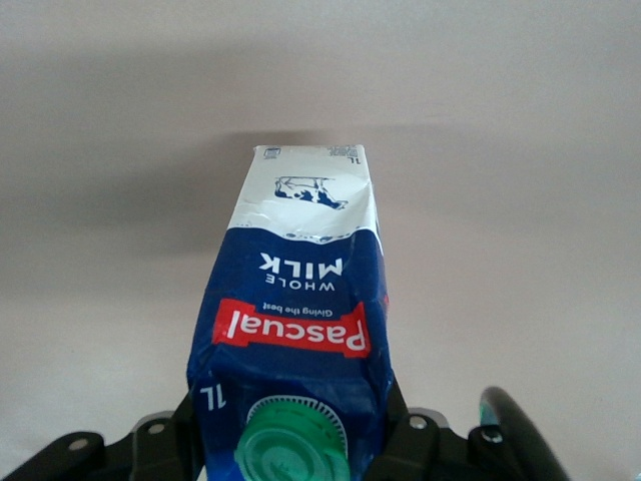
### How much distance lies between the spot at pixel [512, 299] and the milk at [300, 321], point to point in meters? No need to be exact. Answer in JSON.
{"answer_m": 0.42}

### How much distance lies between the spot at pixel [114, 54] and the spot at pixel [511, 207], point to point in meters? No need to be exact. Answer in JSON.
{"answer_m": 0.40}

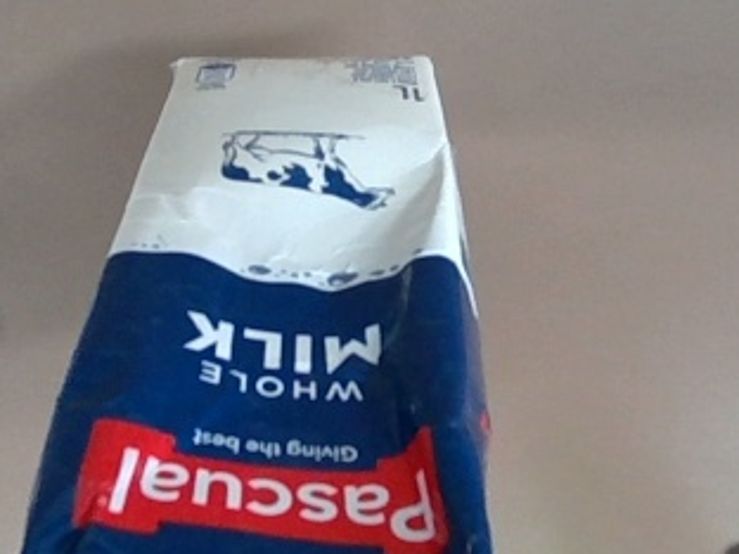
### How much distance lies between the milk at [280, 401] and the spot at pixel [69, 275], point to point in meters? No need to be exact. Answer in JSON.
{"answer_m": 0.32}

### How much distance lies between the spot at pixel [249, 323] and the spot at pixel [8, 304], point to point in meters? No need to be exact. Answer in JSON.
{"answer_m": 0.33}

